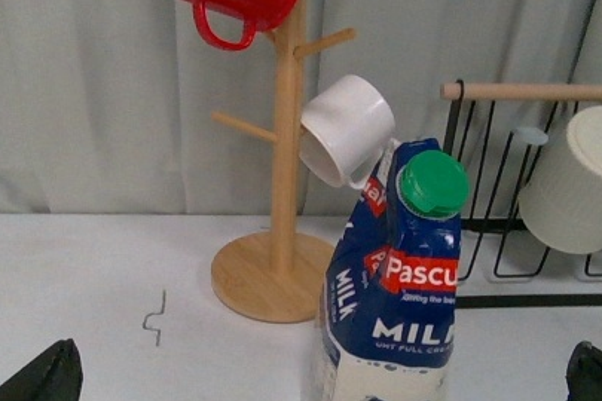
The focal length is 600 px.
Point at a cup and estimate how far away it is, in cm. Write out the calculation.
Position in the image: (350, 119)
Opposite edges: (316, 175), (372, 87)
Size in pixels = sqrt((372 - 316)^2 + (175 - 87)^2) = 104 px
True size ≈ 8.5 cm
Distance from the camera = focal length * true size / size in pixels = 600 * 8.5 / 104 = 49.0 cm
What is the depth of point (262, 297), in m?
0.501
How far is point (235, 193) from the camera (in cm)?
61.4
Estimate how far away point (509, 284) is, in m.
0.538
